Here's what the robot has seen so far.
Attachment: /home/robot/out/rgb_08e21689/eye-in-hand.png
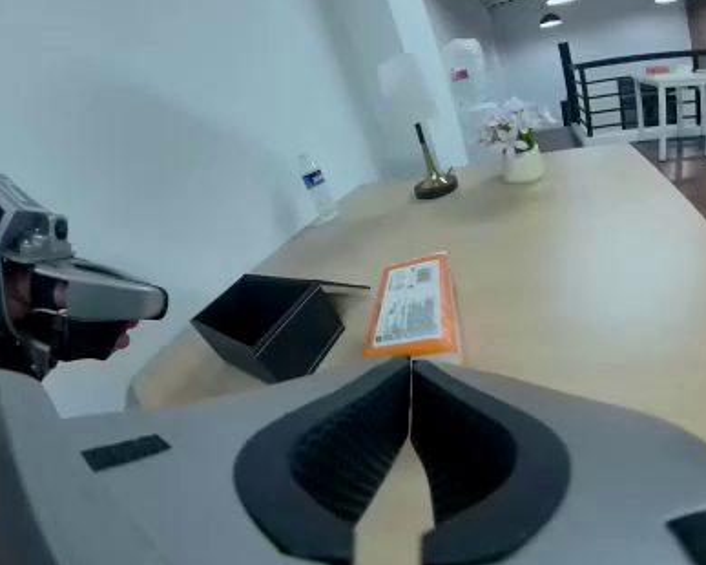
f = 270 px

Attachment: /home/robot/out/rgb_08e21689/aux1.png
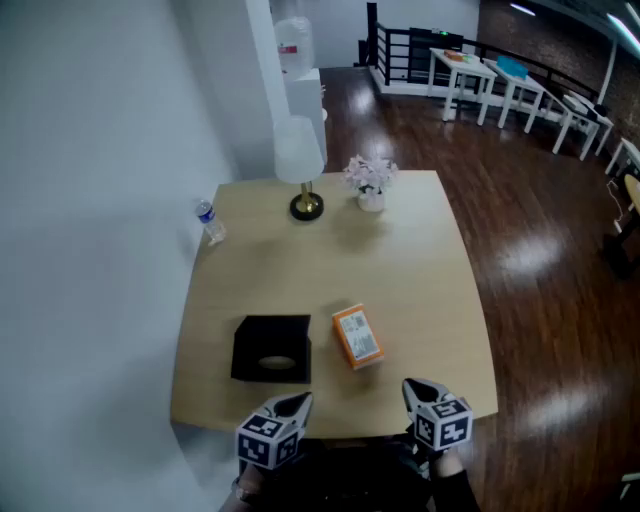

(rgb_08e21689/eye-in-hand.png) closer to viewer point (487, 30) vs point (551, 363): point (551, 363)
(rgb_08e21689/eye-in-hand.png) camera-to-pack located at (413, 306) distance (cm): 29.2
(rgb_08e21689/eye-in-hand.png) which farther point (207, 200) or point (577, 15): point (577, 15)
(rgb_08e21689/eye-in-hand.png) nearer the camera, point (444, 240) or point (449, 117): point (444, 240)
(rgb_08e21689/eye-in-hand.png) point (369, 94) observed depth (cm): 112.1
